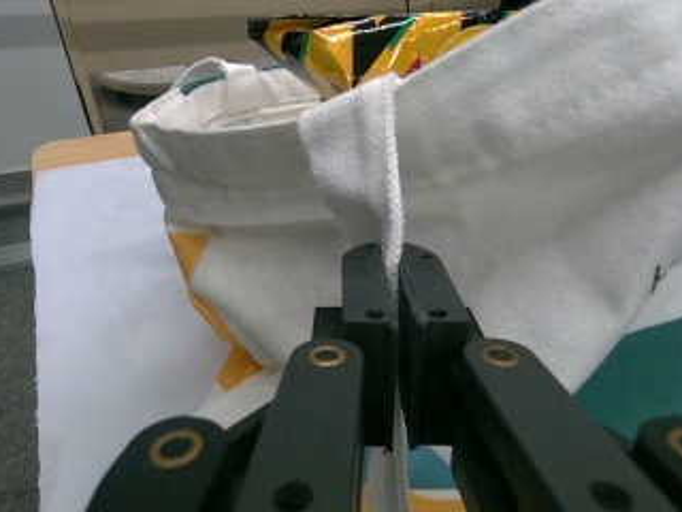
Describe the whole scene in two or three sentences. A black gripper is pinching the strap of a white fabric bag with orange and teal patches. A shiny yellow and black packet pokes out behind the top of the bag. The bag rests on a white-covered surface with a wooden edge, and a grey floor is visible to the left.
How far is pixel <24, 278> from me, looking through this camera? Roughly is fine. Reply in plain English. Depth: 1150 mm.
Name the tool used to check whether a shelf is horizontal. A spirit level
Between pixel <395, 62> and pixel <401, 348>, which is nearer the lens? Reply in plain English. Pretty sure it's pixel <401, 348>.
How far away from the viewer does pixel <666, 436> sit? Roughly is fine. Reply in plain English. Pixel <666, 436> sits about 56 mm away.
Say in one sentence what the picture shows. A black gripper holds the strap of a white cloth bag, with a shiny yellow and black packet at the top.
